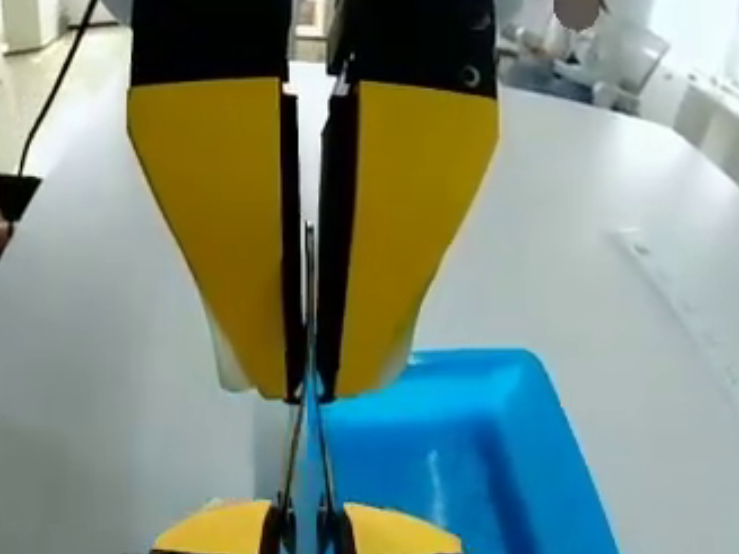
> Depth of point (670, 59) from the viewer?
It's 245.5cm away.
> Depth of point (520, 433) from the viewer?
It's 23.4cm away.
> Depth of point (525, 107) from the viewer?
It's 74.2cm away.
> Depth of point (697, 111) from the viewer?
It's 232.1cm away.
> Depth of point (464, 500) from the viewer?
It's 22.1cm away.
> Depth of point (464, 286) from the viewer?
It's 35.3cm away.
